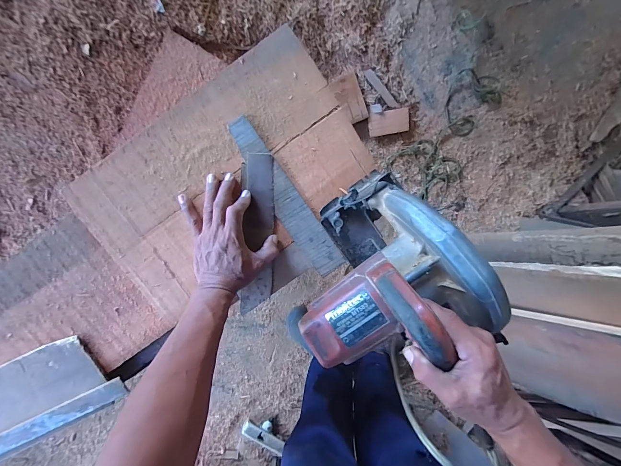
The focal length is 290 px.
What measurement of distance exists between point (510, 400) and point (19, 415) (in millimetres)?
737

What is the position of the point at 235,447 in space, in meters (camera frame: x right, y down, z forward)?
(-0.286, 0.815, 1.113)

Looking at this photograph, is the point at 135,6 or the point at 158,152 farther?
the point at 135,6

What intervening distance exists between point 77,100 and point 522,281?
113.4 cm

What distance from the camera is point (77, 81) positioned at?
69.8 centimetres

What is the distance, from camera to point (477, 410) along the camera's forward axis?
0.28m

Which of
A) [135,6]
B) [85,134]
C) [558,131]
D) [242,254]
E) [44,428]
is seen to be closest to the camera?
[242,254]

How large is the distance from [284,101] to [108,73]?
56.7 centimetres

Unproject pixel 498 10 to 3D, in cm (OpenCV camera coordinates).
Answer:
(56.5, -67.0, 88.3)

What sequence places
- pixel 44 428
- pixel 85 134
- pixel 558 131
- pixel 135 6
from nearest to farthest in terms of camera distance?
pixel 44 428
pixel 135 6
pixel 85 134
pixel 558 131

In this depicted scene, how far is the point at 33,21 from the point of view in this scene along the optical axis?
0.62 metres

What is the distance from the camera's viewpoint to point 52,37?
0.64m

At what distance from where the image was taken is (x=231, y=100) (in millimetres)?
417

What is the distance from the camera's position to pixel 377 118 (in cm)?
89.3

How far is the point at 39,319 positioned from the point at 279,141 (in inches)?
19.34

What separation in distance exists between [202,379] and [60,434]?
1367 millimetres

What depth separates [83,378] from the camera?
1.624ft

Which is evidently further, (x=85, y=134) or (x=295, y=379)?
(x=295, y=379)

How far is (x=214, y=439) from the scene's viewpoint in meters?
1.11

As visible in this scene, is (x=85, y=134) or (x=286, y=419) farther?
(x=286, y=419)

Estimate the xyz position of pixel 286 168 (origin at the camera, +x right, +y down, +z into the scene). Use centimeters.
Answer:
(-3.6, -9.5, 43.6)

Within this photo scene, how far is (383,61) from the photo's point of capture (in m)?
0.87

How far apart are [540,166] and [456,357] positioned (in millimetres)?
943
